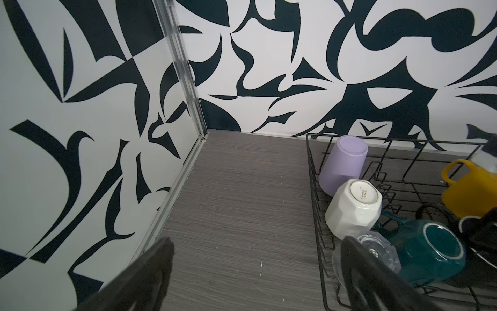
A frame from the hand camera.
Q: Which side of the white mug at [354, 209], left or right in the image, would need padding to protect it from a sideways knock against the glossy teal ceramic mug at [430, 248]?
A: right
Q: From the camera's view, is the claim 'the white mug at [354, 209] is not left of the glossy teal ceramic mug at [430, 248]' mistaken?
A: yes
